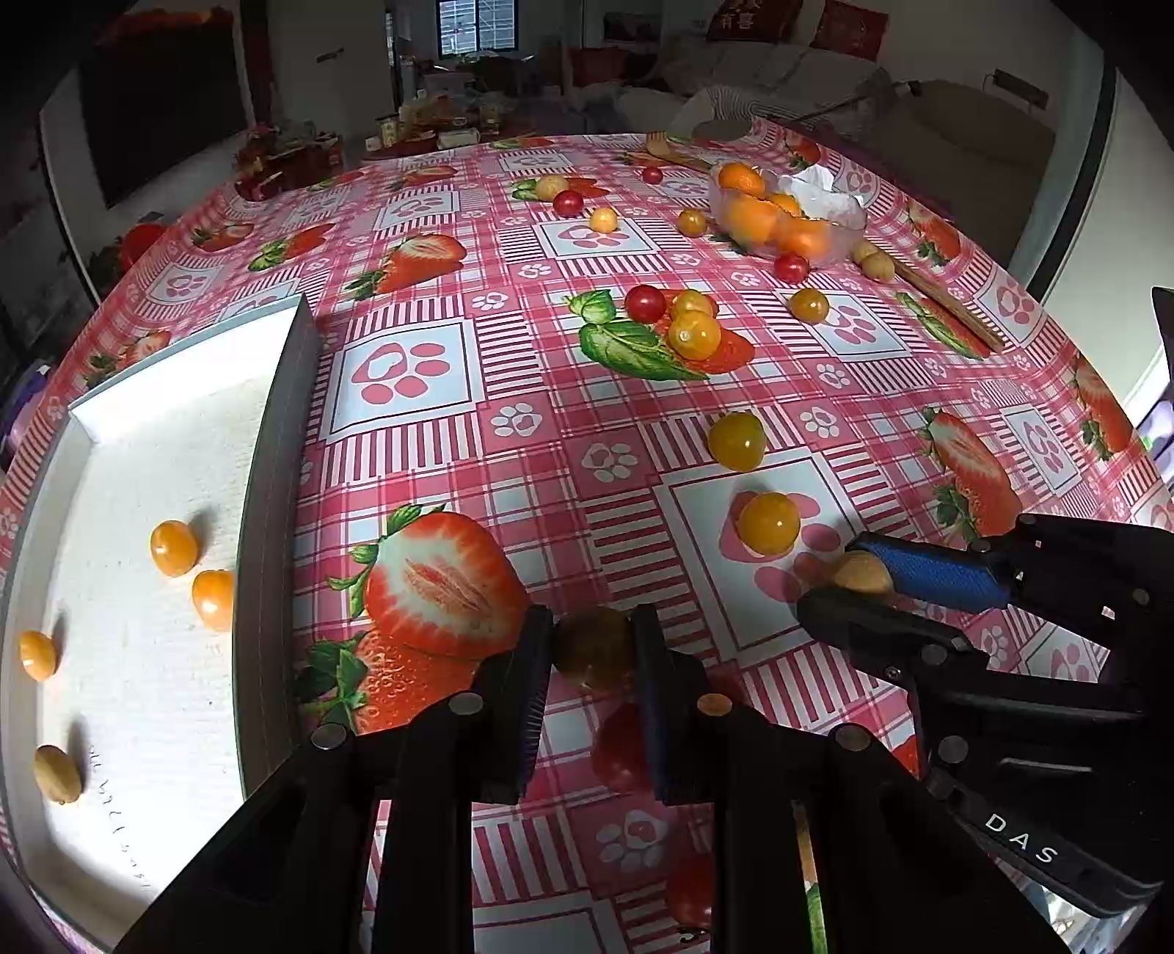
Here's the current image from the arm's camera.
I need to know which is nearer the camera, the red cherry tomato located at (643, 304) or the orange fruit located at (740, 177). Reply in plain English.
Of the orange fruit located at (740, 177) and the red cherry tomato located at (643, 304), the one nearer the lens is the red cherry tomato.
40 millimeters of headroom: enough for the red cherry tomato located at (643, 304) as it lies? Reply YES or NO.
YES
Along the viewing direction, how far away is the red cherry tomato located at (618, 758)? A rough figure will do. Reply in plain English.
Seen from the camera, the red cherry tomato located at (618, 758) lies at a depth of 103 millimeters.
